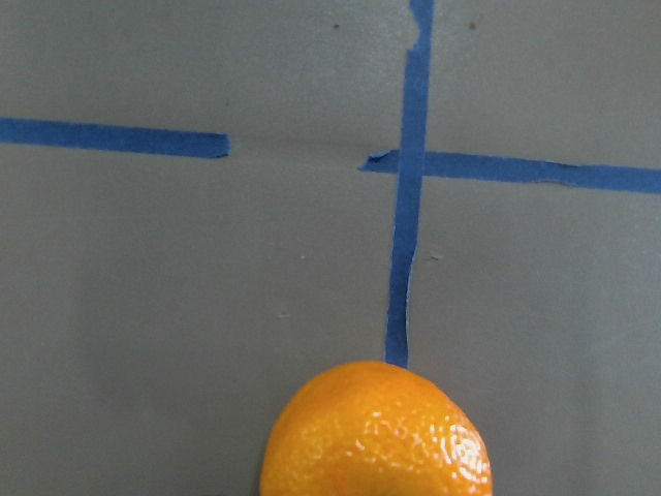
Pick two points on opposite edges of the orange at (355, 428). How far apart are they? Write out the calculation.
Actual span ≈ 6.5 cm
Opposite edges: (273, 428), (474, 428)
Span in pixels = 474 − 273 = 201 px
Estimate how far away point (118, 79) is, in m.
0.188
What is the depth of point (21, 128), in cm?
18.6
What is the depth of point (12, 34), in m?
0.187
